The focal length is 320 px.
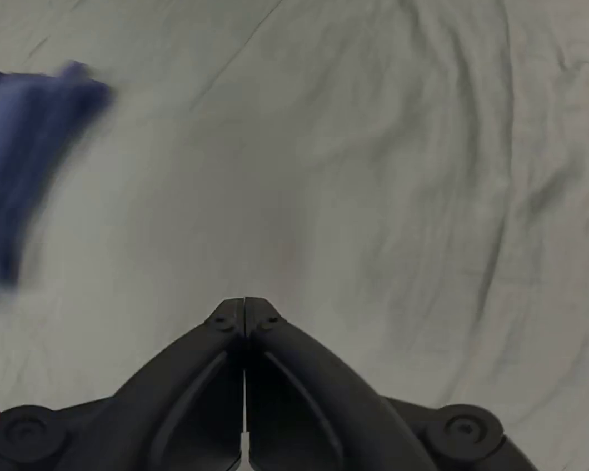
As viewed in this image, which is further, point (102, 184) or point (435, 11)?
point (435, 11)

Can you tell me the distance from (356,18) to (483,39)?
0.123 m

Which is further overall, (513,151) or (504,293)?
(513,151)

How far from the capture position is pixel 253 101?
197 mm

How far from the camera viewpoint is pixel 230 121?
7.56 inches

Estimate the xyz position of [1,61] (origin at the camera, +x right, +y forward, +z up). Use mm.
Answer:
(-348, 221, 193)

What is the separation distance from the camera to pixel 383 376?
154 millimetres

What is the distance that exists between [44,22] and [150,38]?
0.199 m

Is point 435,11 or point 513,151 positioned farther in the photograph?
point 435,11

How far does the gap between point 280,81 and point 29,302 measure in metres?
0.233

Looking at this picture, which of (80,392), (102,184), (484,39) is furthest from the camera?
(484,39)

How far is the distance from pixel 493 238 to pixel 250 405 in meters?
0.163

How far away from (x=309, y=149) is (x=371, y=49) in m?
0.106

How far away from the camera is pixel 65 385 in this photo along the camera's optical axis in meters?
0.147

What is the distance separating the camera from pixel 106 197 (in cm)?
17.8

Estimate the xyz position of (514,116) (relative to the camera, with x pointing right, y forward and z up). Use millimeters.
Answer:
(174, 196, 80)

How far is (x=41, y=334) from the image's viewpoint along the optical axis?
15.4 centimetres

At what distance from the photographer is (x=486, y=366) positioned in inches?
6.03

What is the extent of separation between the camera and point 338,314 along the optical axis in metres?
0.163

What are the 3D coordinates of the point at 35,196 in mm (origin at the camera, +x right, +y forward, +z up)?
(-187, 177, 20)

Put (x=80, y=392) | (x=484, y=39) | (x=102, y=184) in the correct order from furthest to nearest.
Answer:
(x=484, y=39), (x=102, y=184), (x=80, y=392)

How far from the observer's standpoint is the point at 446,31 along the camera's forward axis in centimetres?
21.9

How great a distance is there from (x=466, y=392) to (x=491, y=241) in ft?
0.286
